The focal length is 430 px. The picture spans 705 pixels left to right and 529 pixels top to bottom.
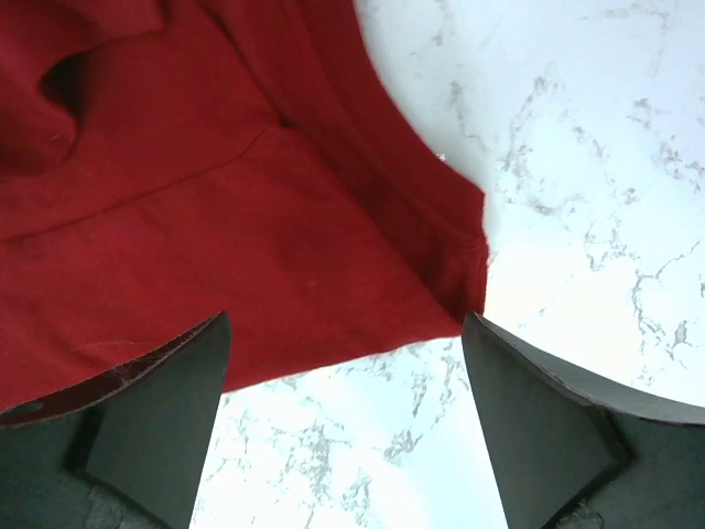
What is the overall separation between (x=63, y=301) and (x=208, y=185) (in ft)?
0.314

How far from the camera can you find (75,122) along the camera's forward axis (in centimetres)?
17.7

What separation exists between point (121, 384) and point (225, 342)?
0.056 meters

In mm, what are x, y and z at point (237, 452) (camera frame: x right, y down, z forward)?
(-61, 101, 232)

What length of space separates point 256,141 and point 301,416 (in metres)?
0.136

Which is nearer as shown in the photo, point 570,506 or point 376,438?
point 570,506

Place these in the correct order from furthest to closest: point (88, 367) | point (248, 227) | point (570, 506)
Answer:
point (88, 367)
point (248, 227)
point (570, 506)

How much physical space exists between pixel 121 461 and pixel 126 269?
13.6 cm

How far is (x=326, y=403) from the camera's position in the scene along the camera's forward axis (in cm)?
21.7

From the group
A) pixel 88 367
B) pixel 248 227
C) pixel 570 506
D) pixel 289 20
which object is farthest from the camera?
pixel 88 367

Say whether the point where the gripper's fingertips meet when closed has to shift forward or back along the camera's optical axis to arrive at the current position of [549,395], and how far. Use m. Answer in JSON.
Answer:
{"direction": "back", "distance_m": 0.063}

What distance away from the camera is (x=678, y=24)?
6.01 inches

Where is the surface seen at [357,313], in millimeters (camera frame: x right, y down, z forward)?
(3, 22, 195)

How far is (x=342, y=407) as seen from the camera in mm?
217

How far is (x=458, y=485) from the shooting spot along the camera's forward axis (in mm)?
227

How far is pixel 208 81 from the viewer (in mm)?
168

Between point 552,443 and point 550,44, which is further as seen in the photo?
point 550,44

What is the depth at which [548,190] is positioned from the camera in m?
0.174

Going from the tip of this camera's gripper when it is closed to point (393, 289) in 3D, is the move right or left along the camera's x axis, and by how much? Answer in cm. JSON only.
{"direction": "right", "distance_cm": 2.1}

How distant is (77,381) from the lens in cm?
21.6

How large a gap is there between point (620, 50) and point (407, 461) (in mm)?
206

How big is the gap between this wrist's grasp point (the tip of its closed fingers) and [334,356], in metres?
0.059

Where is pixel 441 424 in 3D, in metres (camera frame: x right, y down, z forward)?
(0.046, 0.080, 0.215)

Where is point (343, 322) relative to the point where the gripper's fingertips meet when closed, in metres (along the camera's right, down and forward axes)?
(-0.001, 0.005, 0.048)

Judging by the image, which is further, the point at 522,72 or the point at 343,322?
the point at 343,322

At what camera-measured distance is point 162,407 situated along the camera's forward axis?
0.314 feet

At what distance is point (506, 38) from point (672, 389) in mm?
175
